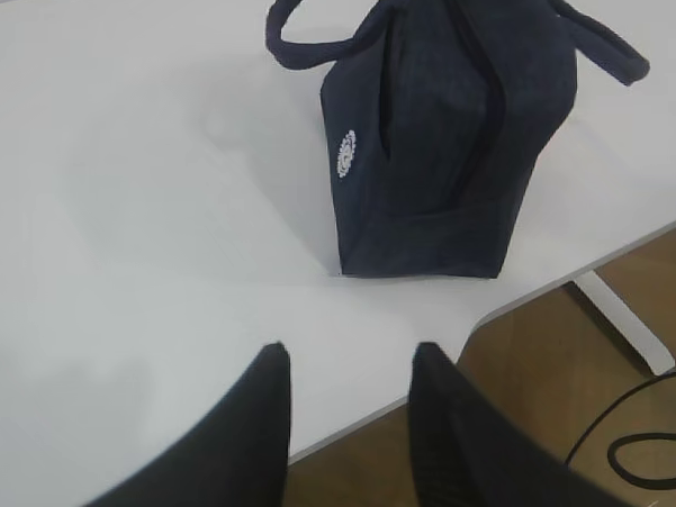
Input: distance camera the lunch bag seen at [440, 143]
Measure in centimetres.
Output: Roughly 31.4cm.
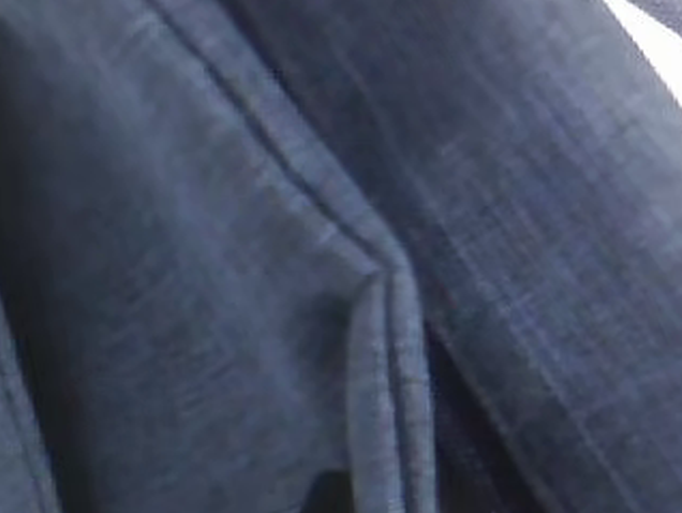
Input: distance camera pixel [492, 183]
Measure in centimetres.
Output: Roughly 10.8cm.
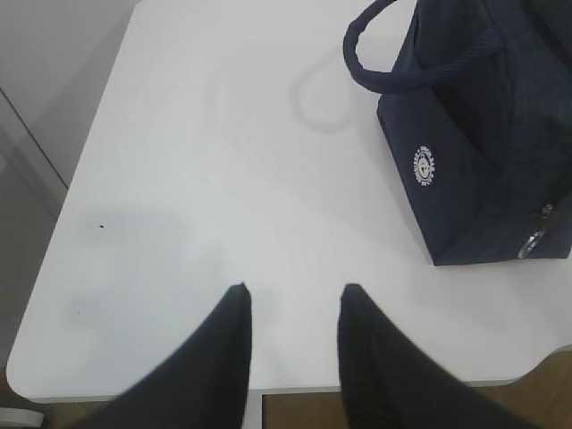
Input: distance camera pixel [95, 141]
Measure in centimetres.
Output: Roughly 49.5cm.
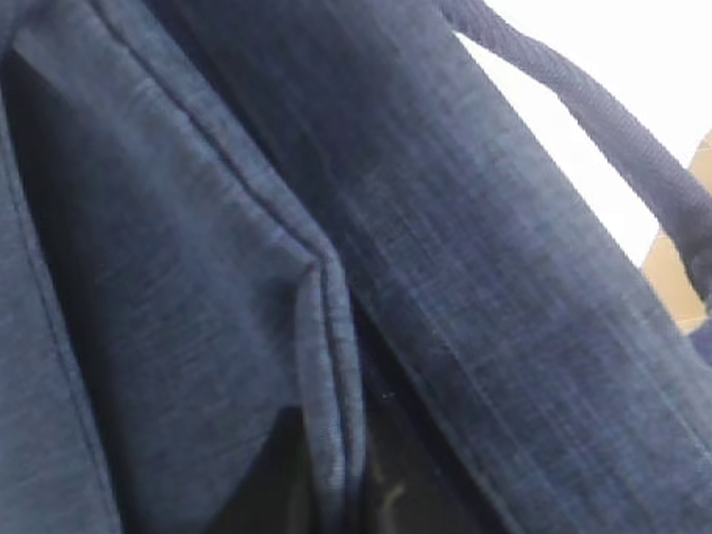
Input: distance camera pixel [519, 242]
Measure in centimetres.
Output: Roughly 11.0cm.
